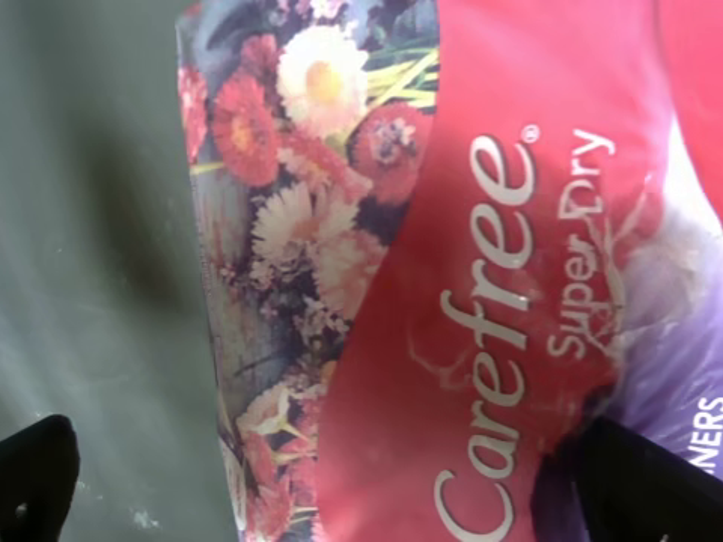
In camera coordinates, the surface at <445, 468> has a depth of 8.5 cm.
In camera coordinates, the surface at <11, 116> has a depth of 12.3 cm.
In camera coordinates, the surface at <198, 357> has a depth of 14.5 cm.
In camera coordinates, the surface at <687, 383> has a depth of 8.5 cm.
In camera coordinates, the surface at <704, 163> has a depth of 7.7 cm.
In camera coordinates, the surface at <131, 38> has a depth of 12.0 cm.
